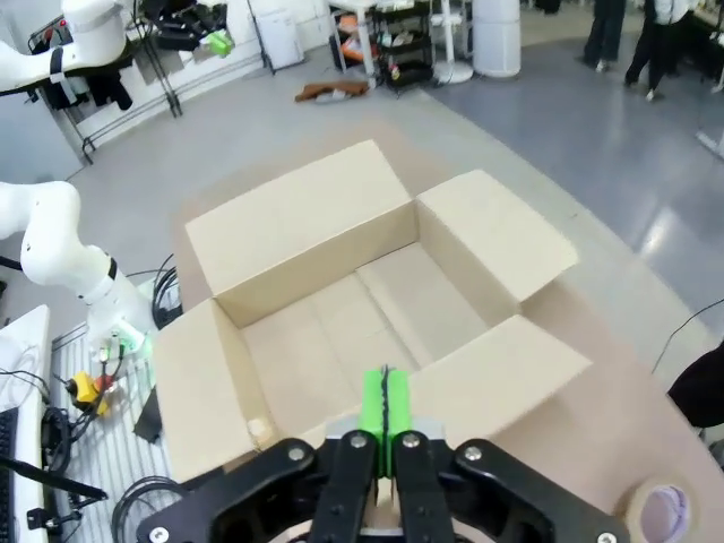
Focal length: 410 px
| how much farther the spot at pixel column 479, row 110 is than the spot at pixel column 341, row 396 | 2.00 metres |
| depth at the spot at pixel column 108, row 113 | 3.20 metres |
| nearer item, the spot at pixel column 509, row 502 vs the spot at pixel column 500, row 22 | the spot at pixel column 509, row 502 |
| real distance the spot at pixel column 479, row 110 to the spot at pixel column 108, row 113 | 3.42 metres |
| the spot at pixel column 517, row 37 z distance from camera | 2.56 metres |
| the spot at pixel column 341, row 396 to the spot at pixel column 509, row 502 straight line | 0.48 metres |
| estimated depth of the spot at pixel column 595, row 93 | 2.56 metres |
| measured distance the spot at pixel column 500, row 22 to the spot at pixel column 595, row 93 | 0.94 metres |
